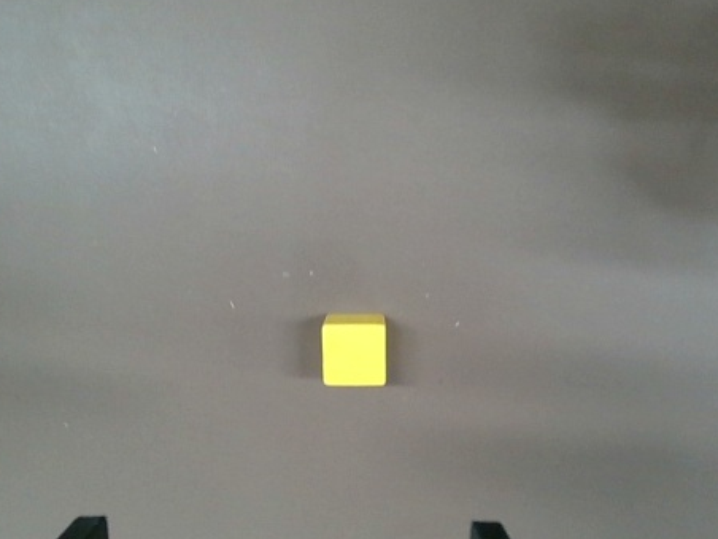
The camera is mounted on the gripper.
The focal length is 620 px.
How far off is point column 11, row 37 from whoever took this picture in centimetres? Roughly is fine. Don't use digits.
fifty centimetres
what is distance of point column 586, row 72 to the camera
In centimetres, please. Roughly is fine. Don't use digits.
fifty centimetres
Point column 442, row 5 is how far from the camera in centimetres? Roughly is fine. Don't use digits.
forty-nine centimetres
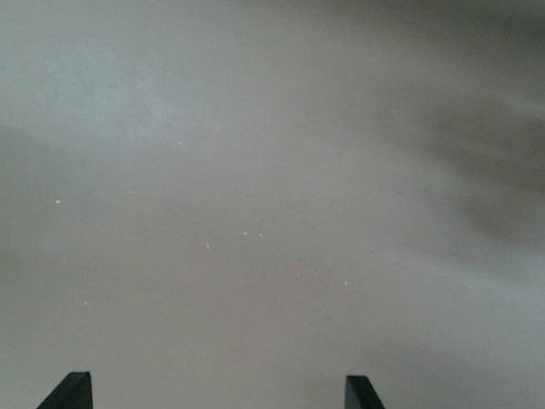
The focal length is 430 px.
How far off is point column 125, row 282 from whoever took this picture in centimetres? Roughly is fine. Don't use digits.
fifty-nine centimetres
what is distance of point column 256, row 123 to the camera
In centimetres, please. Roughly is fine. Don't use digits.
fifty-eight centimetres
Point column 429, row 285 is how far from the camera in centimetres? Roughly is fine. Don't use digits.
fifty-eight centimetres
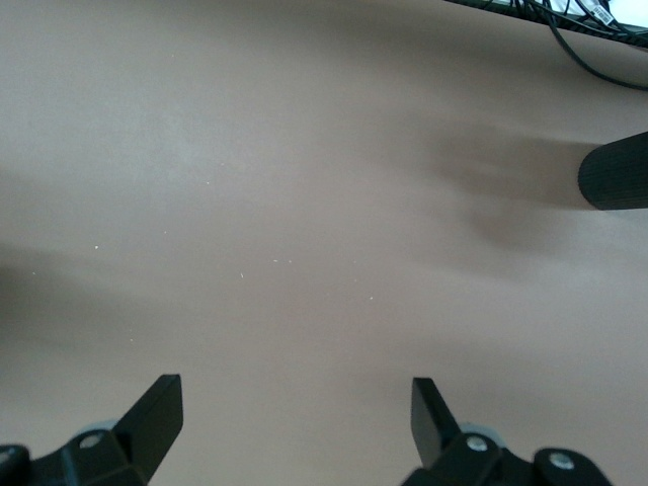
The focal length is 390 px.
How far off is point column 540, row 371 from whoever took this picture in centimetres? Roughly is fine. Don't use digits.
fifty-eight centimetres
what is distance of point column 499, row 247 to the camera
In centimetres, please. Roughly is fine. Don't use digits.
fifty-seven centimetres
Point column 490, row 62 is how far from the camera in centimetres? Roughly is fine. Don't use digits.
fifty-six centimetres
